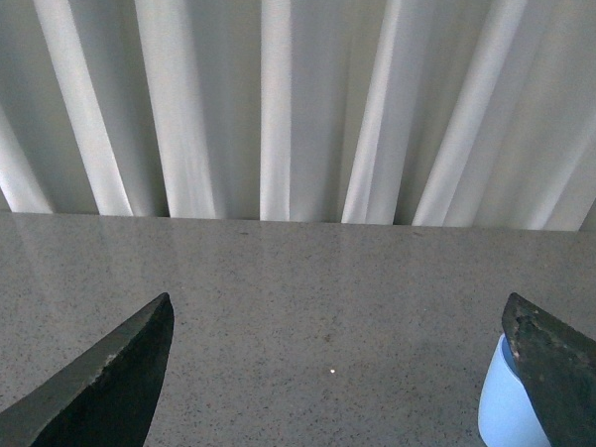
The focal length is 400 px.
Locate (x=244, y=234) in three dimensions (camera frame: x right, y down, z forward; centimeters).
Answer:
(-8.6, 1.8, 63.6)

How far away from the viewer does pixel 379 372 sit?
418 millimetres

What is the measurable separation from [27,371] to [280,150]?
0.410 m

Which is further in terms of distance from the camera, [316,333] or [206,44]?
[206,44]

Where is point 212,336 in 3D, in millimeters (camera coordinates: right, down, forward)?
(-98, 130, 454)

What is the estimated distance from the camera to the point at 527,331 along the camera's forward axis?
0.090 metres

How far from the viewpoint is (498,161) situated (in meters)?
0.607

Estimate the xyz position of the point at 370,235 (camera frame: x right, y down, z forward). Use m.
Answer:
(0.117, 0.019, 0.642)

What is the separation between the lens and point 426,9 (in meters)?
0.476

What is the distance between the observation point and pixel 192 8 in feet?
1.603

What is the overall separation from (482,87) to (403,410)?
412 mm

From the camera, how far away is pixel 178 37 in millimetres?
499

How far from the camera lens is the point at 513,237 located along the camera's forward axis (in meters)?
0.648

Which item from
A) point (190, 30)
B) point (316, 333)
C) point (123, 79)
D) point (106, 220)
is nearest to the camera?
point (316, 333)

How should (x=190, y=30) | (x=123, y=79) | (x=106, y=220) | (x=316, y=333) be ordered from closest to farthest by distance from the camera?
(x=316, y=333) < (x=190, y=30) < (x=123, y=79) < (x=106, y=220)

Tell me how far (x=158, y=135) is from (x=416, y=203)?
1.398 ft

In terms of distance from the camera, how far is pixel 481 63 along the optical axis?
0.506 m

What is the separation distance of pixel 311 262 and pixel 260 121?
0.224 metres

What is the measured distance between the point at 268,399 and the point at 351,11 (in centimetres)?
47.5

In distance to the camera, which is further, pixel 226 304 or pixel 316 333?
pixel 226 304

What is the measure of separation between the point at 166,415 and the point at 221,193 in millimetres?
367

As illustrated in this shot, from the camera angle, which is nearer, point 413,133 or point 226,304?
point 226,304

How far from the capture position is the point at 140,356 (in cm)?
8.1
